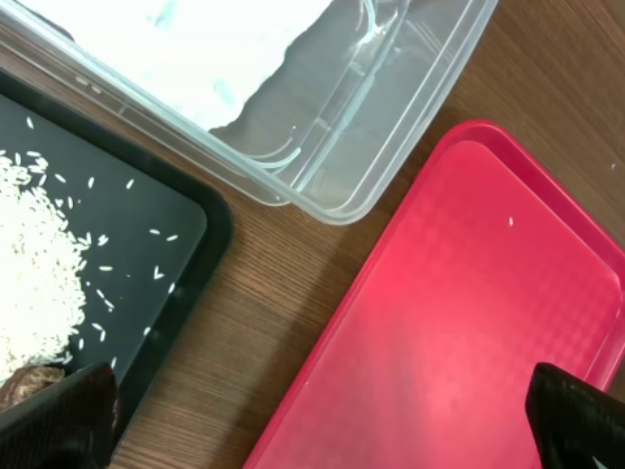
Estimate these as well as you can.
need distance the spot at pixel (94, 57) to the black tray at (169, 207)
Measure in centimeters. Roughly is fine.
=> Around 9 cm
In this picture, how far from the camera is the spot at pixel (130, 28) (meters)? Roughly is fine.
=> Around 0.22 m
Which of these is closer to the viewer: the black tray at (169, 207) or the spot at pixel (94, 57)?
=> The spot at pixel (94, 57)
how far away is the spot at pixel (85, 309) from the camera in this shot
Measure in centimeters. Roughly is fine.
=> Around 25 cm
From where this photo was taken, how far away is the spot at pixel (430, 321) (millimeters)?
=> Around 336 mm
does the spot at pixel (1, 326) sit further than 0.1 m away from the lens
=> Yep
